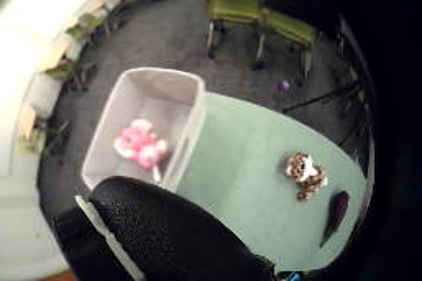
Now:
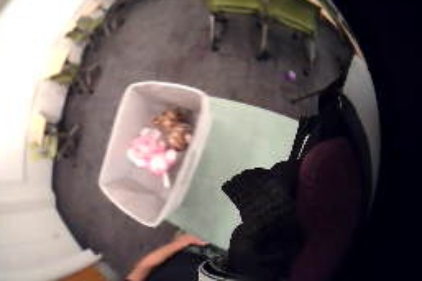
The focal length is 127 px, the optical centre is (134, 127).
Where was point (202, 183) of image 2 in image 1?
[194, 179]
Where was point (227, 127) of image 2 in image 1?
[222, 122]
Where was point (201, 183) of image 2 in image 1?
[193, 179]
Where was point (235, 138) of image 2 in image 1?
[230, 134]
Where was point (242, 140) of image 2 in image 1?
[237, 136]
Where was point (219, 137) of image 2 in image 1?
[213, 131]
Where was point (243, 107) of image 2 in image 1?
[239, 103]
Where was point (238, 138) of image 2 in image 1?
[233, 134]
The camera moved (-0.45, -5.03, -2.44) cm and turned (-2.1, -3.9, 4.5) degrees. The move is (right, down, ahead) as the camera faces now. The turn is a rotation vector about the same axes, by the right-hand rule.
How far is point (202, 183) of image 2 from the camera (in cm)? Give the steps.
Match in image 1: (194, 179)
Lens distortion: too large to triangulate
Depth by eye ≈ 36.1 cm
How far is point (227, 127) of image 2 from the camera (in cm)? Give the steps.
Match in image 1: (222, 122)
Lens distortion: too large to triangulate
Depth by eye ≈ 35.3 cm
